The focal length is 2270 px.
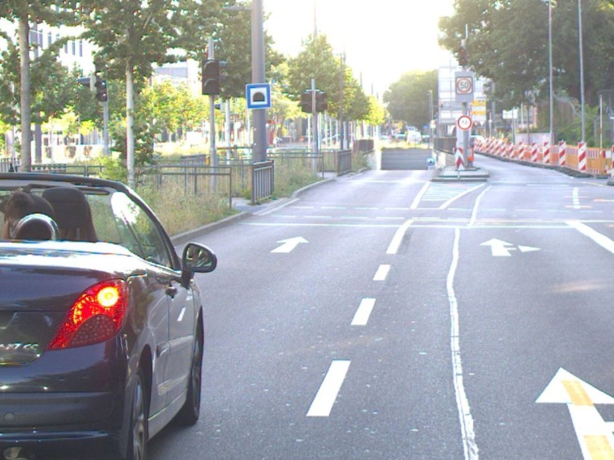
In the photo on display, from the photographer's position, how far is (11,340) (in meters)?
8.82

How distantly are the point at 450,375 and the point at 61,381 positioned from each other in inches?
246

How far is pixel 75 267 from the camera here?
902 centimetres

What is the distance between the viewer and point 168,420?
1014 cm

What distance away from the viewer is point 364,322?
1863cm

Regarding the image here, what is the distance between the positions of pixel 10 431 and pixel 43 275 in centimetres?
63

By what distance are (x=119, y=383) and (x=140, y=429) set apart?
0.43m

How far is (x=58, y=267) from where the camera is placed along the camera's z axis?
898 centimetres

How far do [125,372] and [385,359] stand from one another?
6864 millimetres

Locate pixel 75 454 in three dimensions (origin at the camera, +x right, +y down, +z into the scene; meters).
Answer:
(-0.90, 0.86, 8.82)

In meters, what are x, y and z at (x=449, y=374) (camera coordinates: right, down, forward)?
(0.93, 0.94, 14.90)

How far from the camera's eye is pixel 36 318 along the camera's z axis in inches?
349

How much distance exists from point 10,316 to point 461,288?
14455mm

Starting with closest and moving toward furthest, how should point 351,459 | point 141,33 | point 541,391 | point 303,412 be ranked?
point 351,459, point 303,412, point 541,391, point 141,33

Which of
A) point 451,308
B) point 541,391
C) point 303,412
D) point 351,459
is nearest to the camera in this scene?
point 351,459

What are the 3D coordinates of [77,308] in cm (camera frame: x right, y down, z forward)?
(-89, 30, 885)

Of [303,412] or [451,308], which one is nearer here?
[303,412]

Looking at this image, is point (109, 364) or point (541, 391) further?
point (541, 391)

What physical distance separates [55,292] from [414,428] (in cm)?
366

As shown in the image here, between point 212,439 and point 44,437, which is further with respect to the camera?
point 212,439

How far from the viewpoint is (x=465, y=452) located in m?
11.3

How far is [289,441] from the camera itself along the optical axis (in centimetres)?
1147

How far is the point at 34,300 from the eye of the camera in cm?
884
